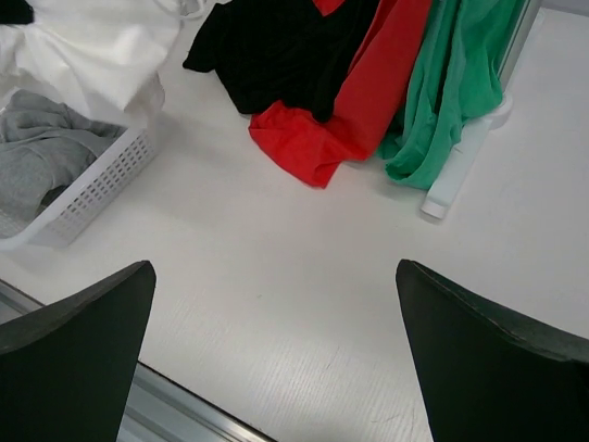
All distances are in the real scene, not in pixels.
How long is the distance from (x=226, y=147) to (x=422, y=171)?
0.264m

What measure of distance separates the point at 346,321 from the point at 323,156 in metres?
0.202

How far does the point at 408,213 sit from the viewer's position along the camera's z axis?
1.707 feet

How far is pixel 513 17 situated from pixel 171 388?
533 millimetres

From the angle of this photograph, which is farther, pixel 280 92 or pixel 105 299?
pixel 280 92

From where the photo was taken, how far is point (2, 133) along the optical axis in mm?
504

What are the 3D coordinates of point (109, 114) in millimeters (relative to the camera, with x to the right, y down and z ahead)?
(-152, -87, 341)

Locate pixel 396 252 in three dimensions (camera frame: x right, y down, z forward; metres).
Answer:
(0.118, 0.037, 0.500)

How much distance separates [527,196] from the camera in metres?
0.518

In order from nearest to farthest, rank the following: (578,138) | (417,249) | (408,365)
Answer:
(408,365), (417,249), (578,138)

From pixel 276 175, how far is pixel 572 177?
36.3cm

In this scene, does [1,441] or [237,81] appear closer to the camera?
[1,441]

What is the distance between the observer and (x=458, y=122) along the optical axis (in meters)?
0.445

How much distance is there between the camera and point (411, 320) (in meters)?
0.139

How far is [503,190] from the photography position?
0.523m

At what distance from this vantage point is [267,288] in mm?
492

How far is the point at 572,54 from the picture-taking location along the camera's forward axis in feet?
1.989

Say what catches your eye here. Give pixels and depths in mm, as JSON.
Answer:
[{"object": "white basket", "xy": [70, 204], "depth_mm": 465}]
